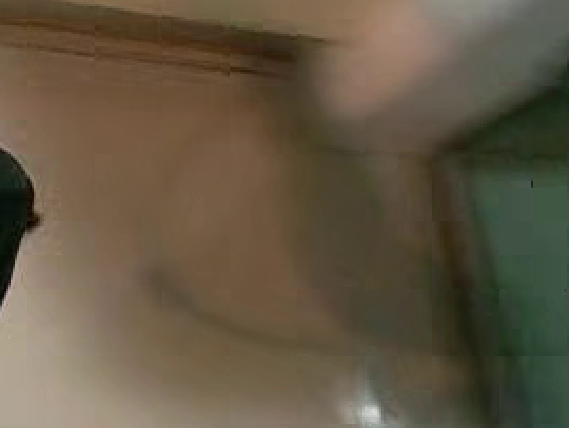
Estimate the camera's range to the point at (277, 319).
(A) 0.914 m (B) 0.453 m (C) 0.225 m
A
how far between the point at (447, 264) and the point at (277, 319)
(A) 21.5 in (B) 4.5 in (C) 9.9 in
C
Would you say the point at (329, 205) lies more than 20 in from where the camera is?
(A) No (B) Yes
B
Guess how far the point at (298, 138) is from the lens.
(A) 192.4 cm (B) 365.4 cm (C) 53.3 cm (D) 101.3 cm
D
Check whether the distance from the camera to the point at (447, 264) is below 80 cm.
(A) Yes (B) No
B
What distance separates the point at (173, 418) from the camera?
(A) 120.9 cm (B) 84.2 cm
B
